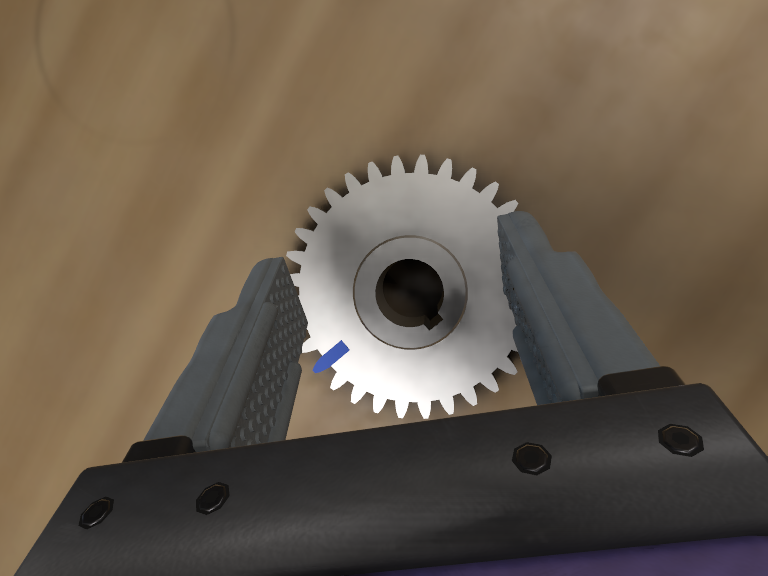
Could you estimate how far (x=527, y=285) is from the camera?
10.8 cm

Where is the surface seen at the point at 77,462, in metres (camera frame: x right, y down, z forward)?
(-0.164, 0.093, 0.246)

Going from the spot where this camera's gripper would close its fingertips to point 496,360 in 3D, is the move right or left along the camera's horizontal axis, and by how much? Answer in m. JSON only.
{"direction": "right", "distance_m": 0.046}

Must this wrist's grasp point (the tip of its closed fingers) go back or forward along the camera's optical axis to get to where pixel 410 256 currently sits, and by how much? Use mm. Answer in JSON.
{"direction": "forward", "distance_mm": 36}

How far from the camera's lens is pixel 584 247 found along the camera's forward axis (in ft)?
0.685

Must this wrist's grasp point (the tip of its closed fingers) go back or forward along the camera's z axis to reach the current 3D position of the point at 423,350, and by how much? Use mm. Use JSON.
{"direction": "forward", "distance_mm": 55}

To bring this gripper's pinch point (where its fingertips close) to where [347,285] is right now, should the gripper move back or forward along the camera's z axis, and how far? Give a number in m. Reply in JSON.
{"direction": "forward", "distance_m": 0.057}

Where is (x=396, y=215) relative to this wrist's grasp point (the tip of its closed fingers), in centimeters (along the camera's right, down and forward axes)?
(0.2, -2.7, 5.2)

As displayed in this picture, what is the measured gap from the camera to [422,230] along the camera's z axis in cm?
20.4

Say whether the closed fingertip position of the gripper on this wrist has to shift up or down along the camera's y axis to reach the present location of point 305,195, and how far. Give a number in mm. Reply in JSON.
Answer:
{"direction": "up", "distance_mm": 39}

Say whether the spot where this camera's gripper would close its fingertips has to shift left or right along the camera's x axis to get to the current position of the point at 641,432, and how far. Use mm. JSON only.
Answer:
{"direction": "right", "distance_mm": 29}

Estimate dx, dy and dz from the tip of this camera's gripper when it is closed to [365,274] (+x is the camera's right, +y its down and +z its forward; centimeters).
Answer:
(-1.2, -0.1, 3.9)

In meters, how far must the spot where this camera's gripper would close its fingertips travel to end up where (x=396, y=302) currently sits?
0.068

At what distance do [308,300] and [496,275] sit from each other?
0.086 metres

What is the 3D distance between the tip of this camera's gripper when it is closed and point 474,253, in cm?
6.2

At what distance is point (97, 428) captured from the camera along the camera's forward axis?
243 mm

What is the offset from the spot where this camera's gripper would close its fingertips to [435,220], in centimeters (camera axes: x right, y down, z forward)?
(1.9, -2.5, 5.0)

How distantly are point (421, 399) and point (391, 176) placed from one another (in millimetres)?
101

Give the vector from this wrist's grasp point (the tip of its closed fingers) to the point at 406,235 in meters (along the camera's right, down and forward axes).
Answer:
(0.005, -0.017, 0.037)

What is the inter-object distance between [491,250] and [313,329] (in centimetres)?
8.8
